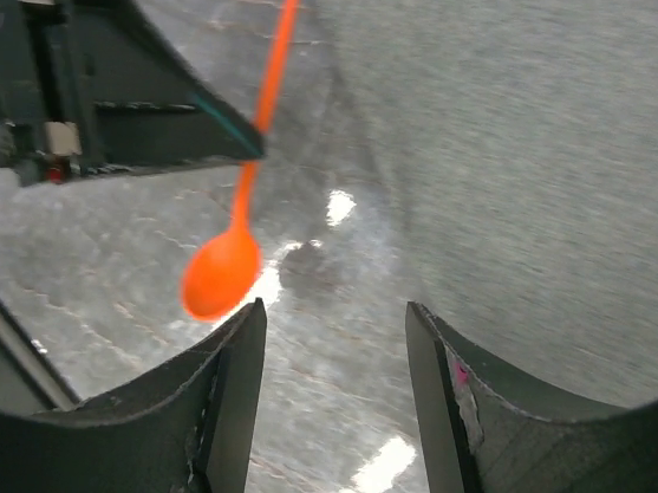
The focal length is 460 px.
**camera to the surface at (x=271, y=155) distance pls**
About 0.289m.

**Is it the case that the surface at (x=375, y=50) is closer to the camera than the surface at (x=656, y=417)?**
No.

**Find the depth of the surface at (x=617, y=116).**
About 0.246m.

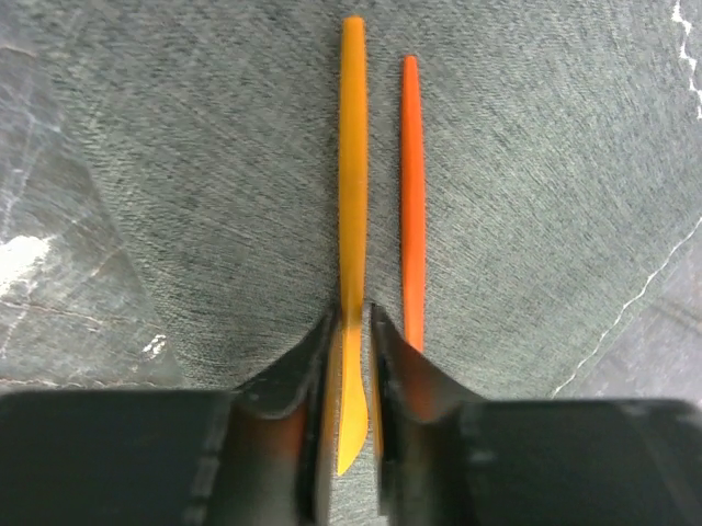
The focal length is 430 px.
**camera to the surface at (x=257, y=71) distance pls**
About 0.099m.

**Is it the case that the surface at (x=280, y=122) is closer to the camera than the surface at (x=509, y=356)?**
Yes.

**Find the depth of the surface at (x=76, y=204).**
About 0.094m.

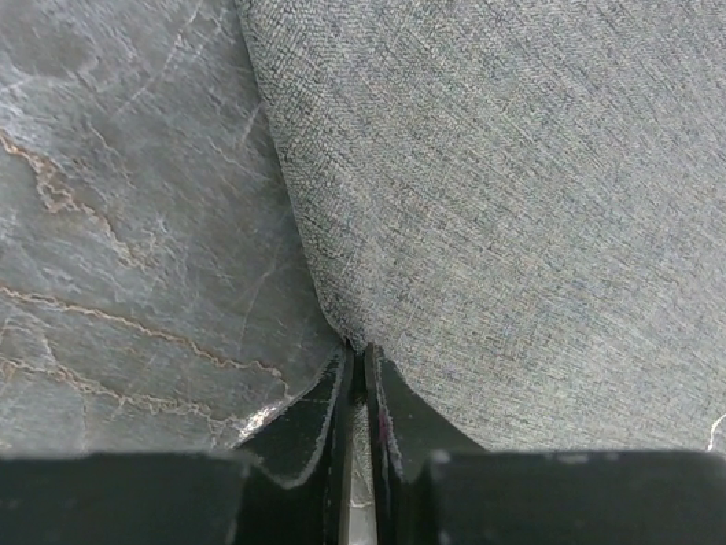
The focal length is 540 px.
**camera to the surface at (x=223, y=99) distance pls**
About 0.121m.

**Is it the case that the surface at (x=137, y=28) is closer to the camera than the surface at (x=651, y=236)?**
Yes.

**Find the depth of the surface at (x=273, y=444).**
About 0.081m.

